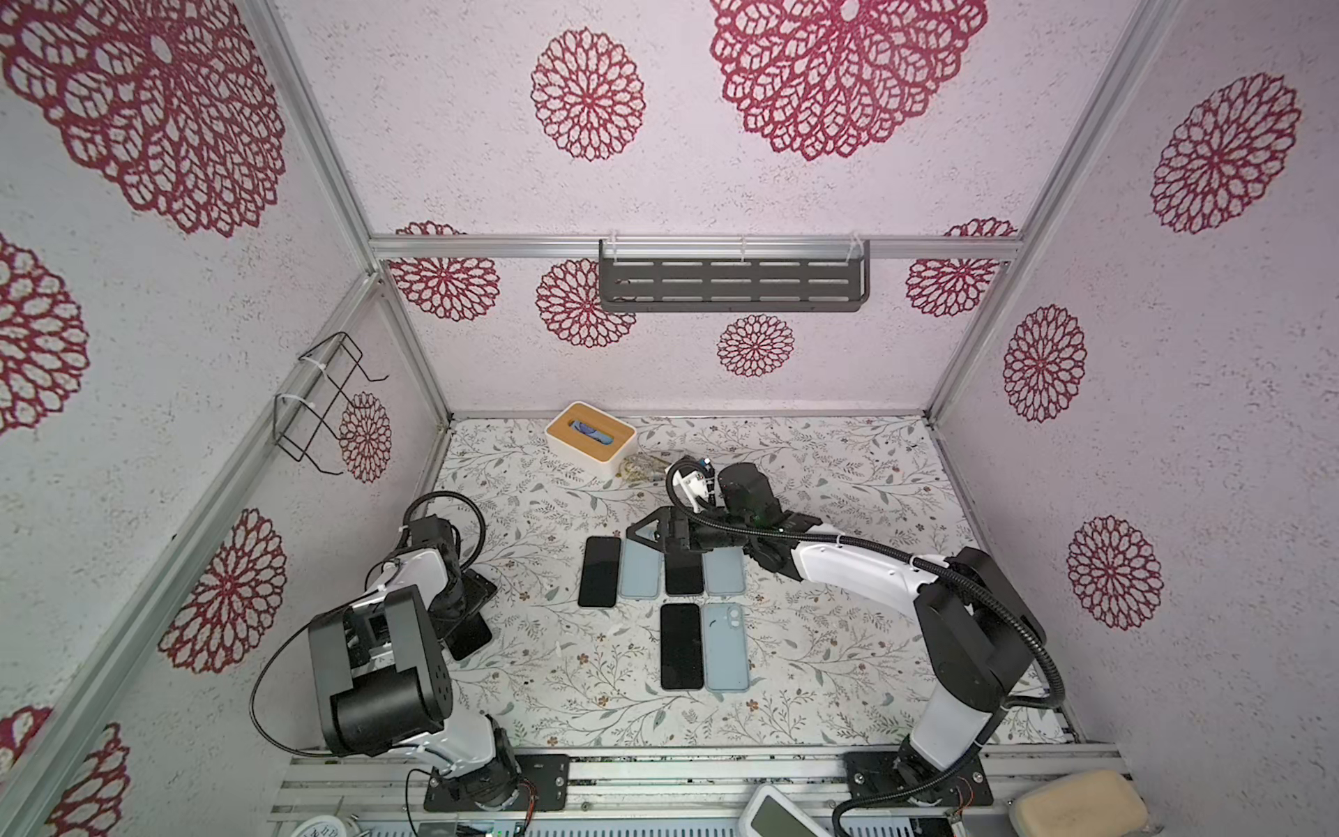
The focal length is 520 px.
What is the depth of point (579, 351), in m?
1.143
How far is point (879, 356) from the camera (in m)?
1.167
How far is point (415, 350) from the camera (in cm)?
110.3
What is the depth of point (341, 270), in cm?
89.4
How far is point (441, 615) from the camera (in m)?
0.788
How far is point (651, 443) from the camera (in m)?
1.185
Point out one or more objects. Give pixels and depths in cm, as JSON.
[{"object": "black phone", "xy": [600, 576], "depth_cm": 96.3}, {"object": "black phone with screen", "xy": [683, 662], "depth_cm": 86.3}, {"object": "black wire rack", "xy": [298, 421], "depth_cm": 73.9}, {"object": "white tissue box wooden lid", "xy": [582, 436], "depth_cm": 112.1}]
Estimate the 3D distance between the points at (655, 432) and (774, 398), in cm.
30.6
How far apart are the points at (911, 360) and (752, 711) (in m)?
0.828
